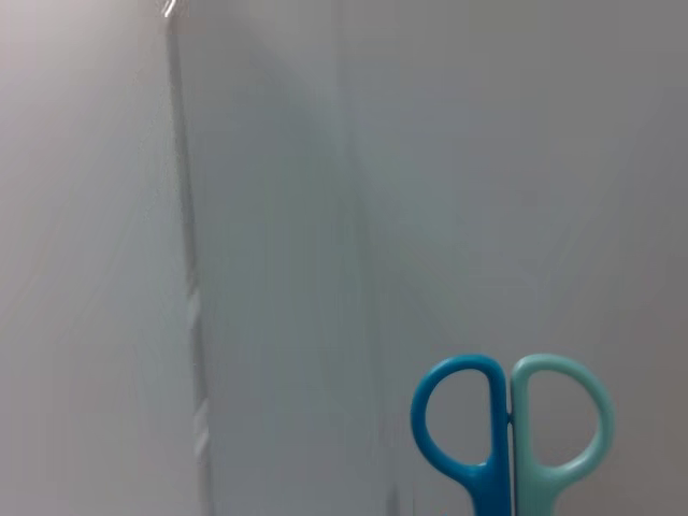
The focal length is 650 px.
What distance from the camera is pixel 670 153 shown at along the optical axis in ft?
1.375

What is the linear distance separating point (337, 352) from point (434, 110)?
0.269 metres

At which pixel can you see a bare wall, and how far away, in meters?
[321,215], 0.707 meters

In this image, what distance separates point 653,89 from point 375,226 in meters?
0.281

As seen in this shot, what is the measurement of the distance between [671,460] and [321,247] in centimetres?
39.9

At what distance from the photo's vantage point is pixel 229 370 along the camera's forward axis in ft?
2.862

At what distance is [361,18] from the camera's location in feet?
2.165

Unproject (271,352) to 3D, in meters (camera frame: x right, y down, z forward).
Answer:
(-0.097, 0.113, 0.790)

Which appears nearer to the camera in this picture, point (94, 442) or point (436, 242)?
point (436, 242)

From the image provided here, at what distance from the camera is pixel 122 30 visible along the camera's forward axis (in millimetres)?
988

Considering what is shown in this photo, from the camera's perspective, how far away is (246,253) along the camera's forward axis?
83.9 cm

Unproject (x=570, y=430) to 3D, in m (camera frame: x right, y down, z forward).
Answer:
(0.157, 0.123, 0.470)

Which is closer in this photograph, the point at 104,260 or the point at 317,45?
the point at 317,45

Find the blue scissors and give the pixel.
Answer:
(499,430)

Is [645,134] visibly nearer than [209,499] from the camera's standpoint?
Yes

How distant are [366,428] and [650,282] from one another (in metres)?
0.323

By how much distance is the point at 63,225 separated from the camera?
2.898ft

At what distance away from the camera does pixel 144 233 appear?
3.102 feet

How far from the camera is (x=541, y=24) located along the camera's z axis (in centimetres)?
49.3
